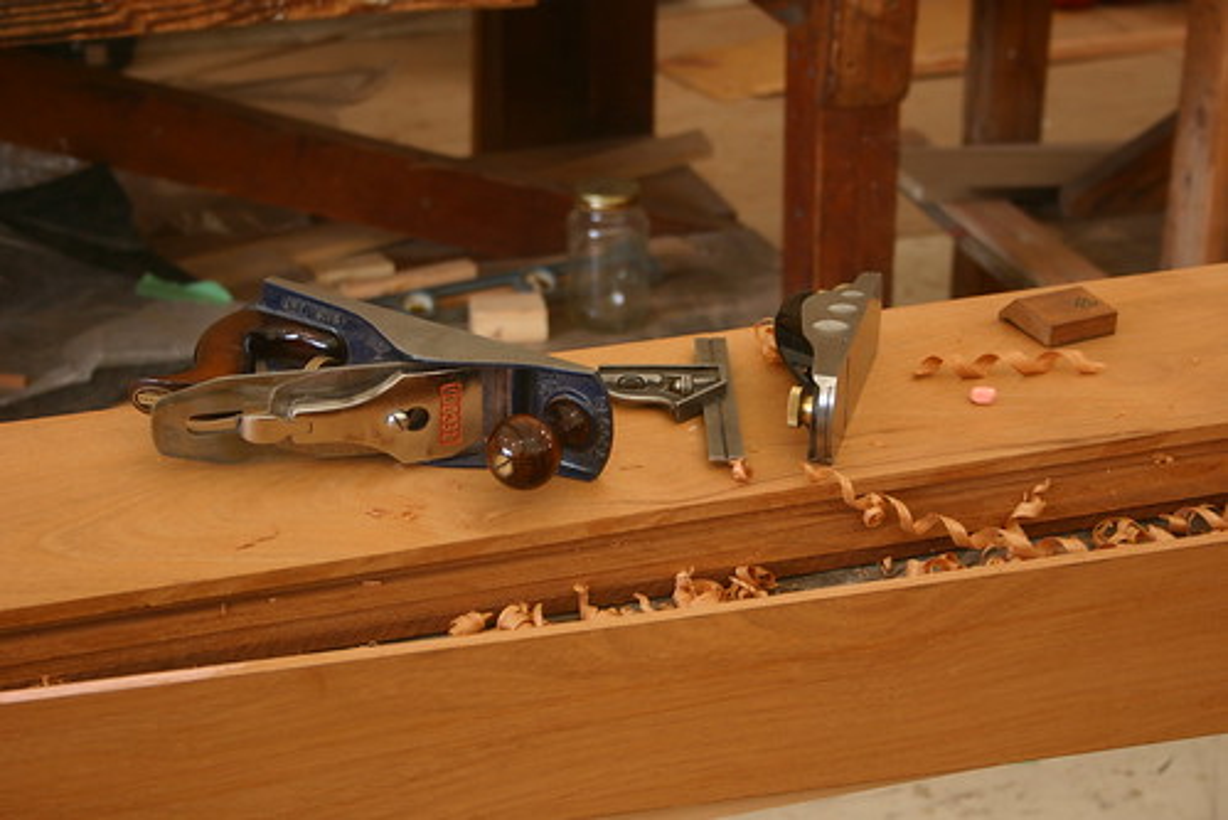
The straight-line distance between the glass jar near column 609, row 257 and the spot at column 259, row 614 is 0.92 m.
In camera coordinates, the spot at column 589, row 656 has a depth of 1.37 m.
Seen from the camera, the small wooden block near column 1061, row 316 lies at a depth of 1.54 m.
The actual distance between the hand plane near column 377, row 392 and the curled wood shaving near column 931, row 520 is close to 0.31 m.
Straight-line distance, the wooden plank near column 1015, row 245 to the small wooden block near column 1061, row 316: 0.84 m.
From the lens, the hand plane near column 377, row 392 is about 1.38 m away.
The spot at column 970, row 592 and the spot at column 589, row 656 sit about 0.20 m from each other.
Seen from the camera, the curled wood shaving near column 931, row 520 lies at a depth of 1.44 m.
